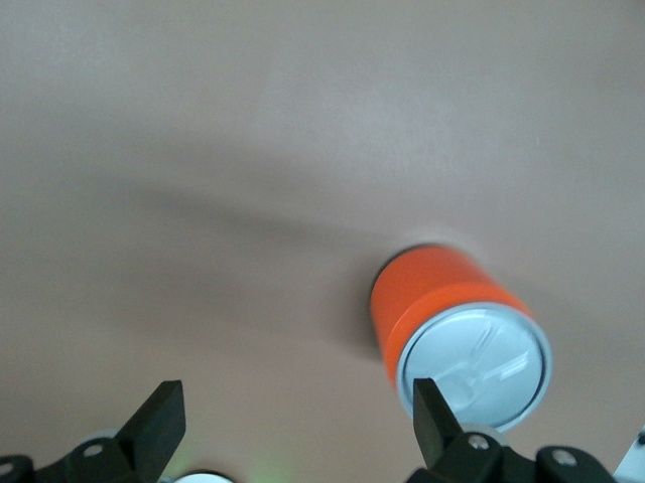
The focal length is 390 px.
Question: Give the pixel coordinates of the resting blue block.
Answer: No resting blue block visible

